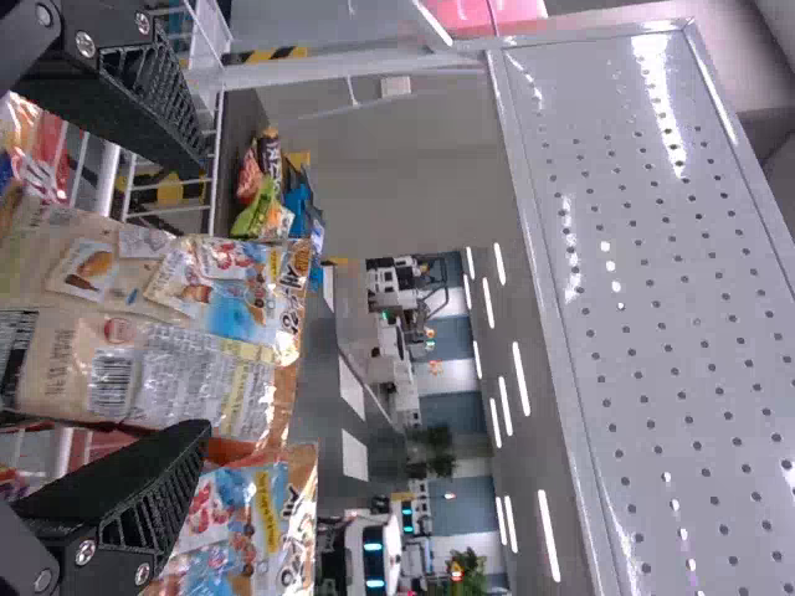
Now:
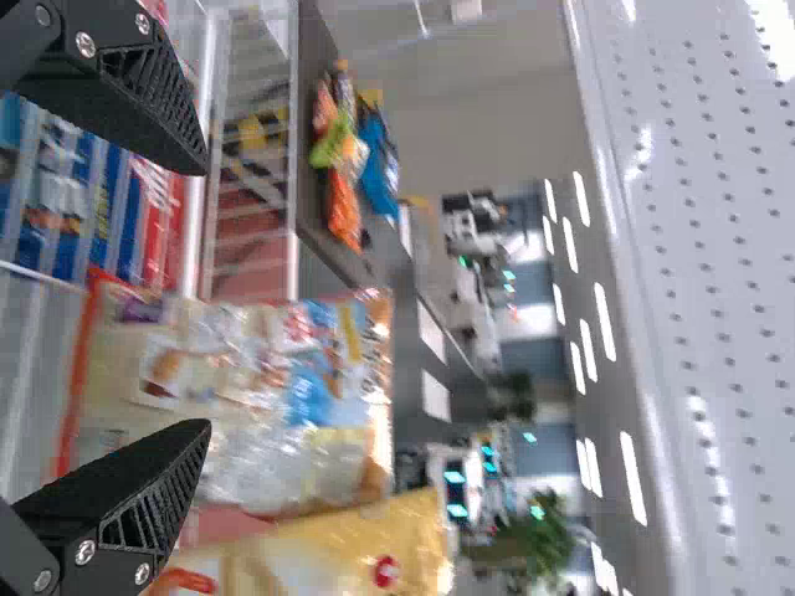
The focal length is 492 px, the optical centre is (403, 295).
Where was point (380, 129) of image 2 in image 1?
[307, 193]
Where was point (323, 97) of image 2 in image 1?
[249, 165]
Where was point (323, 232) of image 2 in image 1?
hidden
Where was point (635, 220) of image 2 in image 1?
[580, 374]
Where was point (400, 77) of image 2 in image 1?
[329, 143]
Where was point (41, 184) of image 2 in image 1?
out of view
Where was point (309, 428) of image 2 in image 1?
out of view
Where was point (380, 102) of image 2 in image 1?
[307, 165]
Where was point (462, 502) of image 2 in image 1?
[380, 572]
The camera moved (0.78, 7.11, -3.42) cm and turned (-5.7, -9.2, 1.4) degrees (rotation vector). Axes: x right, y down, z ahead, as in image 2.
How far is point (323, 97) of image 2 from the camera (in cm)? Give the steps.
In image 1: (249, 165)
Lens distortion: small
With the camera's turn undone = (249, 165) rotated by (5.7, 9.2, -1.4) degrees = (325, 120)
Disparity in y = 120 - 97 = 23 px
Pixels from centre = 120 - 295 = -175 px
Depth = (focal length * move down - pixels from centre * move ahead) / disparity = (492 * 7.11 - (-175) * (-3.42)) / 23 = (3498.12 - 598.5) / 23 = 2899.62 / 23 = 126.1 cm
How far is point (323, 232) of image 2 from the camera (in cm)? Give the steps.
In image 1: hidden, so can't triangulate
Depth ≈ 126.0 cm
